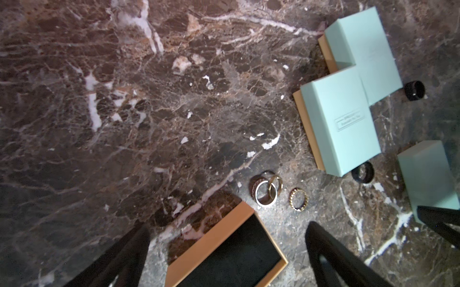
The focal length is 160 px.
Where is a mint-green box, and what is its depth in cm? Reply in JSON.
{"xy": [355, 35], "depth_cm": 14.7}
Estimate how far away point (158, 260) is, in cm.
12.5
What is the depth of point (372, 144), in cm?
14.6
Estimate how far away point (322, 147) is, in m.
0.15
